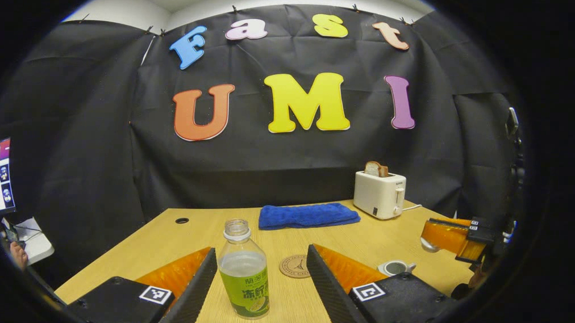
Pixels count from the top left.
Query: What's the z-distance of pixel (125, 227) from the camera? Roughly is fine.
Result: approx. 519 mm
Query: Tell me how far it is between pixel (374, 189) and pixel (111, 138). Roughly is fine.
Result: approx. 1107 mm
Query: Say how much deeper pixel (397, 164) sits than pixel (374, 189). Roughly is fine.
Result: approx. 152 mm
Query: Depth-wise, which is further back, pixel (356, 248) or pixel (161, 173)?
Result: pixel (161, 173)
